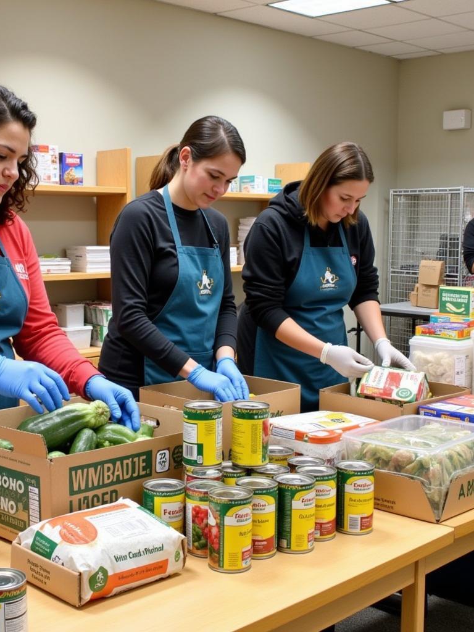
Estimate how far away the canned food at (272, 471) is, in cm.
151.8
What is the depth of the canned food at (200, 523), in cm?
142.4
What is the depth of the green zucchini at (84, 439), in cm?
156.5
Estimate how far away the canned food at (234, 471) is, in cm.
149.2
